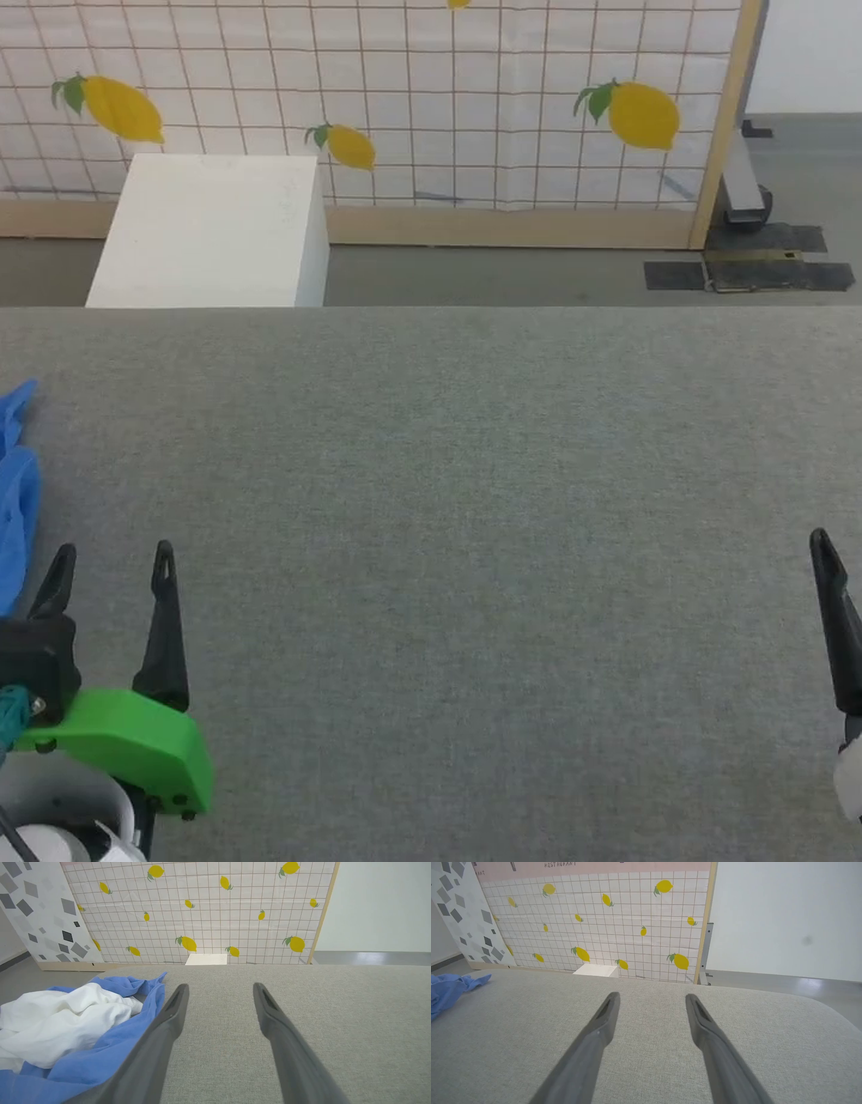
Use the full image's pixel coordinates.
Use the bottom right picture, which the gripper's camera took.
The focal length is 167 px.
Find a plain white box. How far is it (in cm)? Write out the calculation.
Pixel: (596, 969)
Opposite edges: (578, 968), (618, 971)
Size in the image = √((618 - 578)² + (971 - 968)²) = 40 px
Actual size ≈ 24.1 cm
Depth = focal length × actual size / size in the image = 167 × 24.1 / 40 = 100.6 cm
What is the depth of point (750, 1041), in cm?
26.3
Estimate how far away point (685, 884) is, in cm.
70.8
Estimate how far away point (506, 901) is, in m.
0.93
